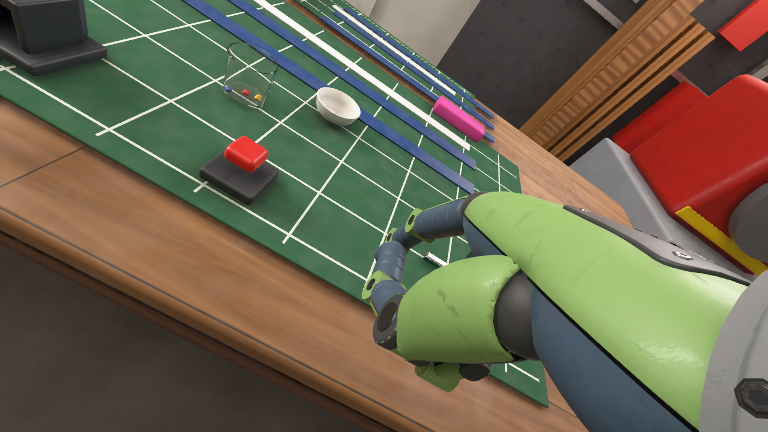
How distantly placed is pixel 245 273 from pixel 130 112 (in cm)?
32.4

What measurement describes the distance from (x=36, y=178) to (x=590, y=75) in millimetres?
2812

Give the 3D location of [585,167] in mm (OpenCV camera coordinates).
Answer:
(1439, -346, 2248)

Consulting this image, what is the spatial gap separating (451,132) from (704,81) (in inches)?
99.19

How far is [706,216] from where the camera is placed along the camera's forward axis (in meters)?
1.588

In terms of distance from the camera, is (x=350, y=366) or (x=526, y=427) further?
(x=526, y=427)

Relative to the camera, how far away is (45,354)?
82.5 centimetres

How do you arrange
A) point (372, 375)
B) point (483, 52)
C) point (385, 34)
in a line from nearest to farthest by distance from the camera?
point (372, 375) < point (385, 34) < point (483, 52)

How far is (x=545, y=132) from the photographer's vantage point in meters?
2.526

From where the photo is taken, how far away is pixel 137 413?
0.844 metres

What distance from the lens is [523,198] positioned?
0.334ft

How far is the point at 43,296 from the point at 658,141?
2959 mm

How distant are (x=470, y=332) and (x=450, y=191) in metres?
0.783

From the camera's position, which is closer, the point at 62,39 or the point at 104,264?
the point at 104,264

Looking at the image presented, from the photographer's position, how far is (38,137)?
41.9cm

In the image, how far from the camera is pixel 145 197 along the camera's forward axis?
44.2 centimetres

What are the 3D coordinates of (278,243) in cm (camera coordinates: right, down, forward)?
(-16.4, 4.3, 49.0)

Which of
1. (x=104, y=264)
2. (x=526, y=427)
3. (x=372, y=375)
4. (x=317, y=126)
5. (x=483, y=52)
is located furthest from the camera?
(x=483, y=52)

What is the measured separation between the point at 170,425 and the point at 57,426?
23.8 cm

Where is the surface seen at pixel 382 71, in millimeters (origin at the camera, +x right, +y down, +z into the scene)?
(-5, -505, 1099)

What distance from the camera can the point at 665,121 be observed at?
2224 millimetres

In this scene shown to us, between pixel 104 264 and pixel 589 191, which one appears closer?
pixel 104 264

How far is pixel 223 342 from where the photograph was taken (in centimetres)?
41.2
